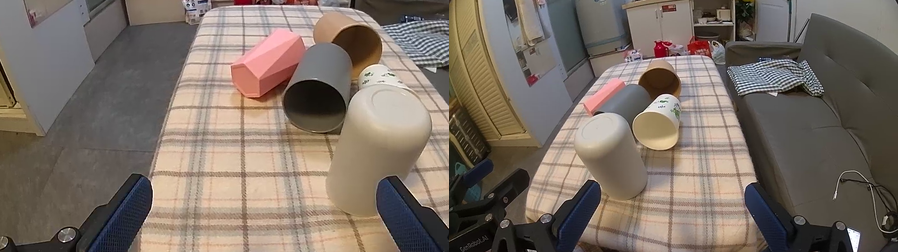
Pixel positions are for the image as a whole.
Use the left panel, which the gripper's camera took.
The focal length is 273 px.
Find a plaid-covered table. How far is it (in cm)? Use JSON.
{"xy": [229, 195], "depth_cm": 23.5}
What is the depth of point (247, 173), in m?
0.257
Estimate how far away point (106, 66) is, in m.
1.394
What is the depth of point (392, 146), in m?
0.166
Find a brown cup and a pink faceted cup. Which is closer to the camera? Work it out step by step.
Brown cup: pixel (349, 40), depth ≈ 43.0 cm
Pink faceted cup: pixel (267, 69), depth ≈ 32.5 cm
Compare the depths: 32.5 < 43.0
Closer to the camera: pink faceted cup
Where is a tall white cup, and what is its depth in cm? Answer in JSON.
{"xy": [378, 147], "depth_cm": 17.0}
